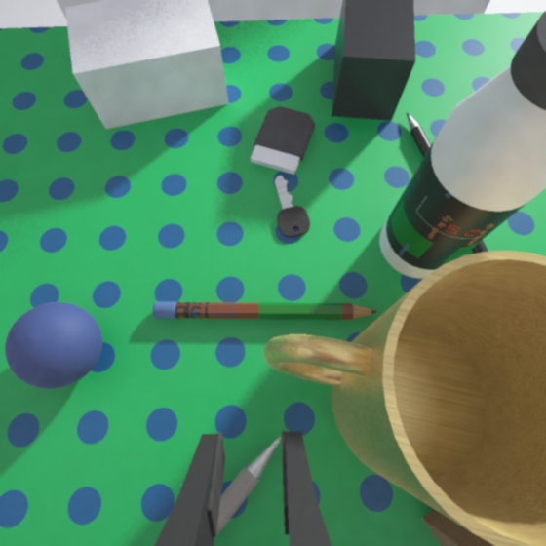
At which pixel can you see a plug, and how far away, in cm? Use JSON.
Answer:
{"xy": [283, 139], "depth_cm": 25.6}

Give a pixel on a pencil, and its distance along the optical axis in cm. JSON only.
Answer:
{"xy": [258, 310], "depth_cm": 21.6}

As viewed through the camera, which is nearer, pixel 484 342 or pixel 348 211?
pixel 484 342

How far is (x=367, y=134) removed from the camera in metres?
0.27

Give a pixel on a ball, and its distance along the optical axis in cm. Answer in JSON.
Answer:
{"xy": [54, 345], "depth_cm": 17.9}

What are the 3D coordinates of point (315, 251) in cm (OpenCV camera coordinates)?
(2.6, -1.3, 23.7)

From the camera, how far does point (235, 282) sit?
0.23 metres

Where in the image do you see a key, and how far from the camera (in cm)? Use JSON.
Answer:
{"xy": [291, 213], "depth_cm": 24.3}

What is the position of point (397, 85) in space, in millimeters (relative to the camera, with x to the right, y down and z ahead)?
(76, -115, 240)

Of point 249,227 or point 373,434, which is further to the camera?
point 249,227

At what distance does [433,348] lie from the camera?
214mm

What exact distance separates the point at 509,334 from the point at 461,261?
0.231ft

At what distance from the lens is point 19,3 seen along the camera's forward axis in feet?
4.30

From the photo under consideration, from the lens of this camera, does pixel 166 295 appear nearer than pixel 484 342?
No

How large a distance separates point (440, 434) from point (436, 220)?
0.358 ft

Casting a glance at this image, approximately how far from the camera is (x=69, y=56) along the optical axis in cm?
28.9

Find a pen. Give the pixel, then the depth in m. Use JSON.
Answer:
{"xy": [243, 486], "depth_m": 0.187}

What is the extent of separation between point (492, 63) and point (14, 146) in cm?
34.1

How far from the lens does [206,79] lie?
250 millimetres

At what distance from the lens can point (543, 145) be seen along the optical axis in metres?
0.12

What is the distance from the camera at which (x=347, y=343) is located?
129 millimetres

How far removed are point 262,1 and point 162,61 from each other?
44.0 centimetres

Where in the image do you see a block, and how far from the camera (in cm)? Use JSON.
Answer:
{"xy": [146, 58], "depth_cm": 22.7}
